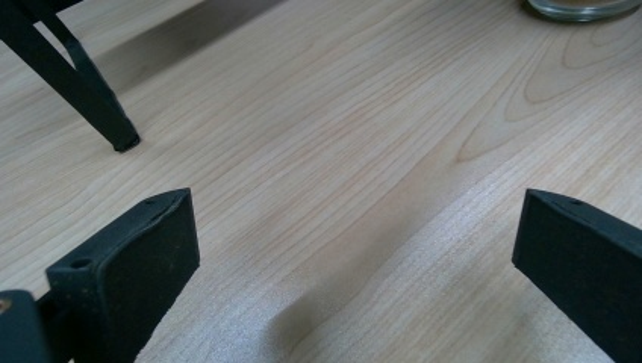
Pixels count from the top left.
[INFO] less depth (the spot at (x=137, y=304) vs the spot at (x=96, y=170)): The spot at (x=137, y=304)
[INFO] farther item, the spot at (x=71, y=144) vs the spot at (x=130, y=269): The spot at (x=71, y=144)
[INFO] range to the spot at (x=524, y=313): 0.110 m
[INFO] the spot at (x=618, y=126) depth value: 0.146 m
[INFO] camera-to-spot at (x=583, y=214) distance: 0.074 m
